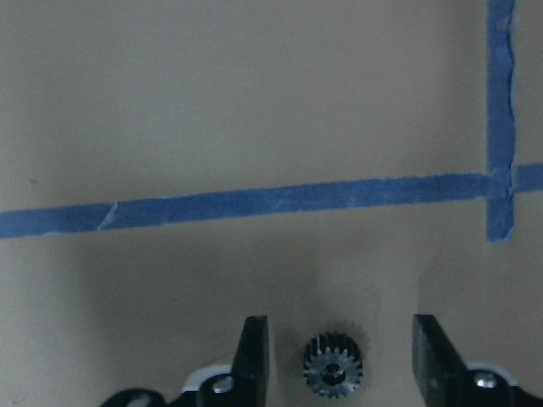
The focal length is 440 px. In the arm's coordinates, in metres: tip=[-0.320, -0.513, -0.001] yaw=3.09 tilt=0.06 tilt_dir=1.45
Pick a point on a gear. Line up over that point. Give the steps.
Gear: at (333, 365)
Where the gripper would land: (338, 331)
Gap right in the image ≈ -0.002 m
Gap up in the image ≈ -0.013 m
Image right, in the arm's axes = (cos(yaw), sin(yaw)) = (cos(3.09), sin(3.09)) = (-0.999, 0.052)
Image up, in the arm's axes = (-sin(yaw), cos(yaw)) = (-0.052, -0.999)
Move = gap right × image right + gap up × image up = -0.002 × (-0.999, 0.052) + (-0.013) × (-0.052, -0.999) = (0.003, 0.013) m
Target = tip + move = (-0.320, -0.513) + (0.003, 0.013) = (-0.317, -0.500) m
Distance to move = √(0.003² + 0.013²) = 0.013 m
Lined up before the move (within 0.02 m)? 0.013 < 0.02, so yes
